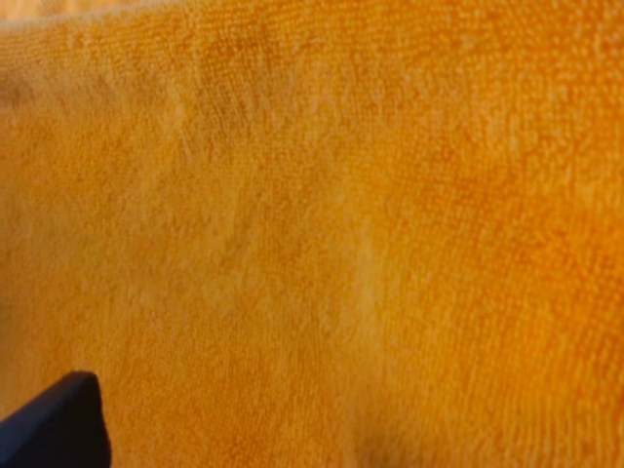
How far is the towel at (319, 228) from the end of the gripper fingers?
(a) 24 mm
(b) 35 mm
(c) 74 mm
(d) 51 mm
b
